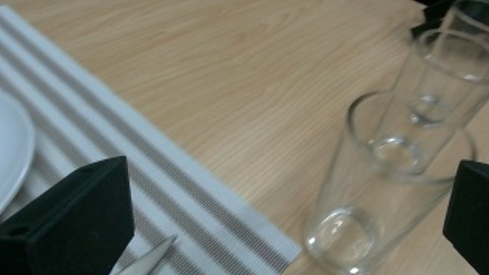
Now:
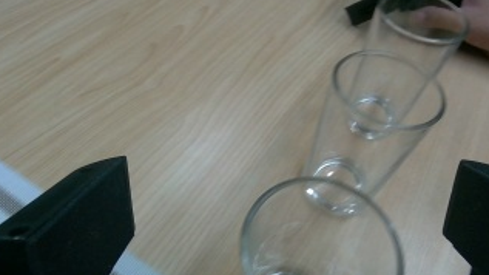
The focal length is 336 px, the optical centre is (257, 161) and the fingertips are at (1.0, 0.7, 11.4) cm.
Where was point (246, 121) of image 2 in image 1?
[317, 99]
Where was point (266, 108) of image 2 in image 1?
[335, 93]
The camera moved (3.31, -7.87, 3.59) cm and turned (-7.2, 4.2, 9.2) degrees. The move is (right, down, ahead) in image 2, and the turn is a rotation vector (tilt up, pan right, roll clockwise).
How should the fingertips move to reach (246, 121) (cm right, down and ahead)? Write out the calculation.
Same point in image 1: (317, 99)
Lens distortion: small
With the camera's turn undone = (317, 99) rotated by (7.2, -4.2, -9.2) degrees = (279, 48)
Parallax in y = 48 - 121 = -73 px
Pixels from centre = 48 - 161 = -113 px
Depth = (focal length · move down - pixels from centre · move ahead) / parallax = (336 · (-7.87) - (-113) · 3.59) / (-73) = (-2644.32 - (-405.67)) / (-73) = -2238.65 / (-73) = 30.7 cm
Right of the camera = (x - centre x) · depth / focal length = (246 - 257) · 30.7 / 336 = -1.0 cm
Down from the camera = (y - centre y) · depth / focal length = (121 - 161) · 30.7 / 336 = -3.7 cm
Offset = (right, down, depth) - fingertips = (-1.0, -3.7, 30.7) - (1.0, 0.7, 11.4) = (-2.0, -4.4, 19.3) cm
Is that point where the fingertips would close? no
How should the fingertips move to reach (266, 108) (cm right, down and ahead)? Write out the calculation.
Same point in image 1: (335, 93)
Lens distortion: small
With the camera's turn undone = (335, 93) rotated by (7.2, -4.2, -9.2) degrees = (296, 39)
Parallax in y = 39 - 108 = -69 px
Pixels from centre = 39 - 161 = -122 px
Depth = (focal length · move down - pixels from centre · move ahead) / parallax = (336 · (-7.87) - (-122) · 3.59) / (-69) = (-2644.32 - (-437.98)) / (-69) = -2206.34 / (-69) = 32.0 cm
Right of the camera = (x - centre x) · depth / focal length = (266 - 257) · 32.0 / 336 = 0.9 cm
Down from the camera = (y - centre y) · depth / focal length = (108 - 161) · 32.0 / 336 = -5.0 cm
Offset = (right, down, depth) - fingertips = (0.9, -5.0, 32.0) - (1.0, 0.7, 11.4) = (-0.1, -5.7, 20.6) cm
Is that point where the fingertips would close? no
